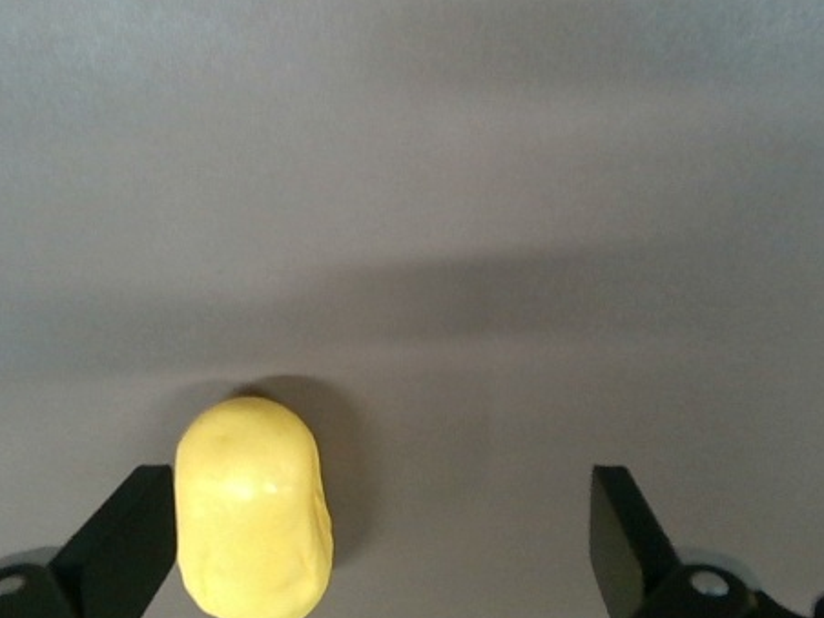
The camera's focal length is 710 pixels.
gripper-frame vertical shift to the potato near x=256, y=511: down: 35 mm
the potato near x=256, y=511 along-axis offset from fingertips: 73 mm
